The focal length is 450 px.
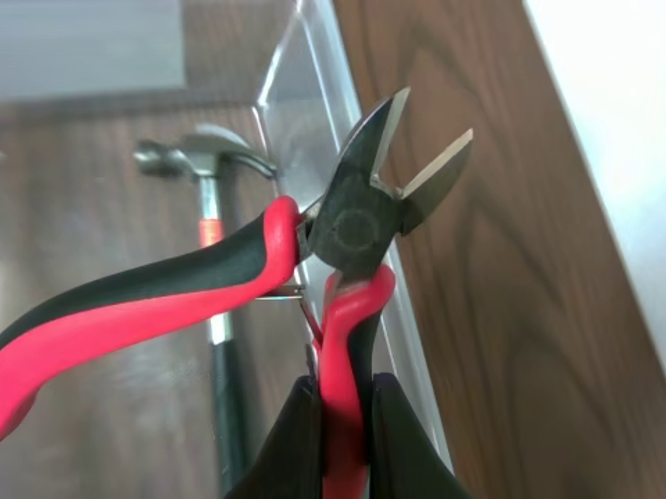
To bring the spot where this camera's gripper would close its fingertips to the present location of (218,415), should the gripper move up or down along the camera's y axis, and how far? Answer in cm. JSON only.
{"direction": "down", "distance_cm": 4.6}

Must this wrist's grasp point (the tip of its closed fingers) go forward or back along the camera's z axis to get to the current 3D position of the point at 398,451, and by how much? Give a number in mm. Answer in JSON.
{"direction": "back", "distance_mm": 32}

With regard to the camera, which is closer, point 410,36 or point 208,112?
point 208,112

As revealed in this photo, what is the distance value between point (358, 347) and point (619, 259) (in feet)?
0.975

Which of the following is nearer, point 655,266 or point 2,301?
point 2,301

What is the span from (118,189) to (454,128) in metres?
0.198

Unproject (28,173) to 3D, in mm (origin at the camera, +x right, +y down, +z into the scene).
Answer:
(-143, -36, 213)

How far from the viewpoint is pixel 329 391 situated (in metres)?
0.082

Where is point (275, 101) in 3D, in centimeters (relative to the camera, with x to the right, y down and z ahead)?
(-3.2, -8.3, 25.2)

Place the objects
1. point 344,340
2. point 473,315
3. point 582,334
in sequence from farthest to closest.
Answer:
1. point 582,334
2. point 473,315
3. point 344,340

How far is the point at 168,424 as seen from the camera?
0.703 feet

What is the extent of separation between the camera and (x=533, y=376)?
275 millimetres

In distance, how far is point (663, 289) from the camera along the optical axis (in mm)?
289

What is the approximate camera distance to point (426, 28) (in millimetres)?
288

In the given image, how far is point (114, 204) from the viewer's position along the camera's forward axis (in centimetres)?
22.1

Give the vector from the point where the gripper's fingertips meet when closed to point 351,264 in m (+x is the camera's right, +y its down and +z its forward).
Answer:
(0.002, -0.032, -0.015)

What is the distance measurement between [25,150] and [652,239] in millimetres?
363

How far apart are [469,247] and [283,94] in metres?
0.142

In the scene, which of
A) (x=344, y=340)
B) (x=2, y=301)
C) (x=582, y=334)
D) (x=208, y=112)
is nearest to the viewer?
(x=344, y=340)

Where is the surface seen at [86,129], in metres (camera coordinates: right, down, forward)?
(-0.121, -0.059, 0.223)

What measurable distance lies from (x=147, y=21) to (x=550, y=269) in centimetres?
27.9

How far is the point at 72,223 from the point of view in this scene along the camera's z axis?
0.705 feet

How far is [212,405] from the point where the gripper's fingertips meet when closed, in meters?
0.145

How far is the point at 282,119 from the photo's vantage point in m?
0.252

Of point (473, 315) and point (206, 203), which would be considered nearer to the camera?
point (206, 203)

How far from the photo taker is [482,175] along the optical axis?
285 millimetres

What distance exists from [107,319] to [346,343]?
46 mm
